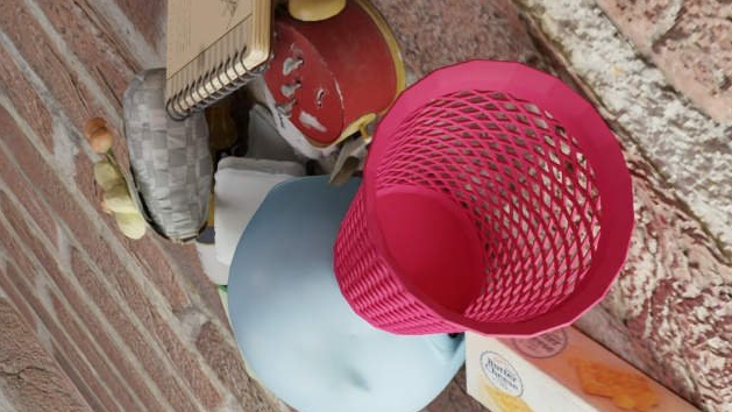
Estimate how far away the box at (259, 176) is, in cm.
115.3
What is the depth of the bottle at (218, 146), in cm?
116.6
